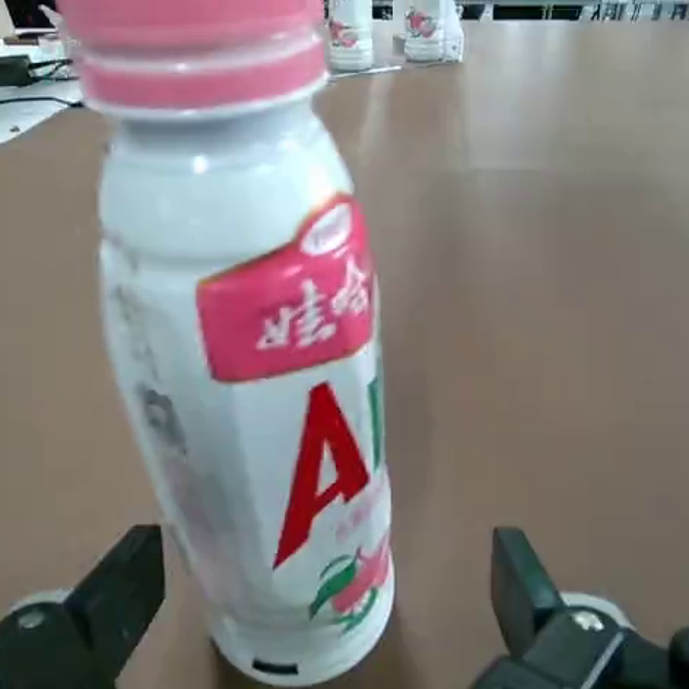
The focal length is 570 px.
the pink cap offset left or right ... left by 1.8 cm
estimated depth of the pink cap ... 7.6 cm
